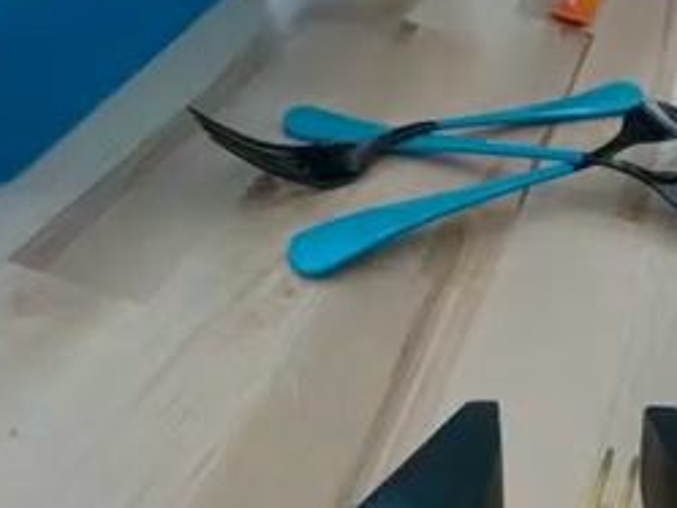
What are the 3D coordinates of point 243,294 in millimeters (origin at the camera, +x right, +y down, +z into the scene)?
(-27, 12, 268)

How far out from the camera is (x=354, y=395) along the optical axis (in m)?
0.238

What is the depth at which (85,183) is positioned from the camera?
1.000ft

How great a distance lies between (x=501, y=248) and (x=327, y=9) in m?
0.185

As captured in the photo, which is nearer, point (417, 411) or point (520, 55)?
point (417, 411)

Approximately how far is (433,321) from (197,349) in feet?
0.222

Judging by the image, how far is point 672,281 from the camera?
0.932 feet

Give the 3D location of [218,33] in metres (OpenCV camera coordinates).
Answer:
(-0.049, -0.094, 0.396)

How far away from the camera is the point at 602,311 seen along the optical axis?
0.269 m

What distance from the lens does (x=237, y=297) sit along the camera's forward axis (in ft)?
0.874

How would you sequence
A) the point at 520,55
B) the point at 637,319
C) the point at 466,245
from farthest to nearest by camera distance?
1. the point at 520,55
2. the point at 466,245
3. the point at 637,319

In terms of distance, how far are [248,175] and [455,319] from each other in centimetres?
9.5

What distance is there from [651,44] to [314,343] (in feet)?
0.911

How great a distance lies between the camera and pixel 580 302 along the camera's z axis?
27.3 centimetres

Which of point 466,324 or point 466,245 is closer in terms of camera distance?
point 466,324

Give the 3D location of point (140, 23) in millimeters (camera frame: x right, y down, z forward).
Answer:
(-73, -87, 355)

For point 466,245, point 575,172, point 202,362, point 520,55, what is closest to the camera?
point 202,362

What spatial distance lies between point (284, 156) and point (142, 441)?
0.124 m

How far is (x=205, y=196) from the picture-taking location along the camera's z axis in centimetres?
30.4

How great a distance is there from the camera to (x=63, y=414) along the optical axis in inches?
9.02

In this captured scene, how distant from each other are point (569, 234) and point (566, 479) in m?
0.107

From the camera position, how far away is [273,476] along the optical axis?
0.711 feet
